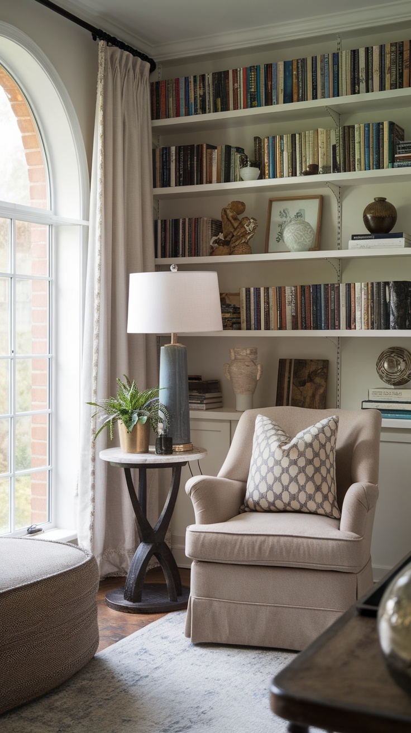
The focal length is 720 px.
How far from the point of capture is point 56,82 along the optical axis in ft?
11.6

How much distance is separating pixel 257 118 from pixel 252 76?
0.22m

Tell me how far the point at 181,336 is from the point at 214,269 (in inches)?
17.1

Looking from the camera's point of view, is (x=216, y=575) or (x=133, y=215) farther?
(x=133, y=215)

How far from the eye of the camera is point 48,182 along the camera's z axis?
374 cm

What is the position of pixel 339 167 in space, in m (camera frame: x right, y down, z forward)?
(0.68, -1.00, 3.66)

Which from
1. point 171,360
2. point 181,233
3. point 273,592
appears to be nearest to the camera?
point 273,592

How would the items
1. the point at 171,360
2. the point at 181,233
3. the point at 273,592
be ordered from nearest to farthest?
the point at 273,592
the point at 171,360
the point at 181,233

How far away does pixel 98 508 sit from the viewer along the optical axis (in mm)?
3600

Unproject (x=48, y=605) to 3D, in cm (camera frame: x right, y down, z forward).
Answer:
(-52, 78, 238)

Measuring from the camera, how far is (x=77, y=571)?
8.36 feet

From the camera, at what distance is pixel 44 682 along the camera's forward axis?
237cm

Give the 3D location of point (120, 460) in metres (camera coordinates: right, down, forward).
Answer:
(-0.37, 0.41, 3.14)

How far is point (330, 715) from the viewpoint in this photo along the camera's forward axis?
3.52 ft

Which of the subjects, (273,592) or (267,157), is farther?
(267,157)

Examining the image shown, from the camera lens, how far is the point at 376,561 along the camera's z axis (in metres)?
3.57

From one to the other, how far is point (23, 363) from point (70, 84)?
1421 mm

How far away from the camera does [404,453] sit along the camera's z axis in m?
3.46

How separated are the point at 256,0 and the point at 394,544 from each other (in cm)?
272

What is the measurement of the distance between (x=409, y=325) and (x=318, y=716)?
104 inches

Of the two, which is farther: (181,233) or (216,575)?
(181,233)

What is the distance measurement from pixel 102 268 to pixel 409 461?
1.76m

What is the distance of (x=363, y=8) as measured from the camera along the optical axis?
3570 mm
